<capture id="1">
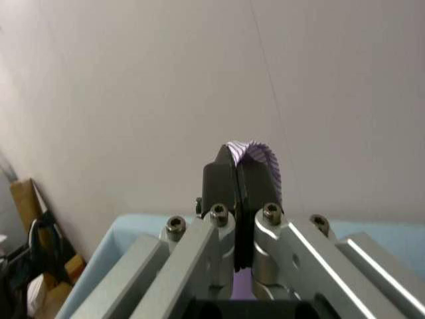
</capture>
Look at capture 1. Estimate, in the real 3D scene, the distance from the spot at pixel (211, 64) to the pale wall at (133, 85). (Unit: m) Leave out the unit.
0.427
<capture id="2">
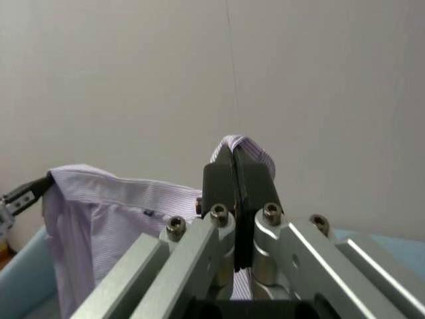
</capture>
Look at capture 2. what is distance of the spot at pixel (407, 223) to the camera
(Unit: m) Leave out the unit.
0.569
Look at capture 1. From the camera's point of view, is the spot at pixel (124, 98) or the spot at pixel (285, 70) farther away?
spot at pixel (124, 98)
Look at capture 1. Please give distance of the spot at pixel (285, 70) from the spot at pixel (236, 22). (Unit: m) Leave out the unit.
0.160
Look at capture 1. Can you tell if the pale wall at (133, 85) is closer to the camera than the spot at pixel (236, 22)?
nope
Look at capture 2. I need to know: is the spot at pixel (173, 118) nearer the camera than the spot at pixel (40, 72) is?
yep
